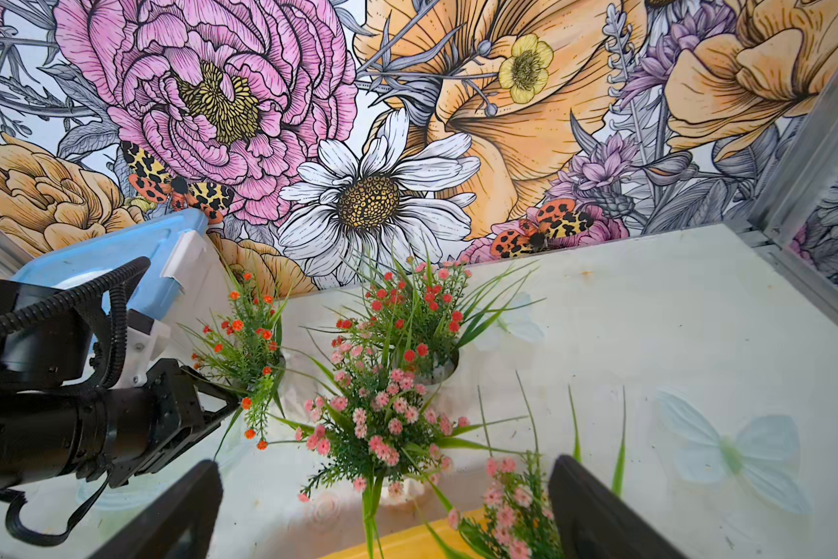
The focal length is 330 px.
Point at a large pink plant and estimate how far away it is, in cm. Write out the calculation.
Location: (218, 63)
Edge pixels: (104, 100), (354, 100)
Size in pixels = 354 - 104 = 250 px
True size ≈ 31.2 cm
Distance = focal length × true size / size in pixels = 330 × 31.2 / 250 = 41.2 cm
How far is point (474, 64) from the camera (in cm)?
37.4
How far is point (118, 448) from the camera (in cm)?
26.0
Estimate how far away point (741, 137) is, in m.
0.415
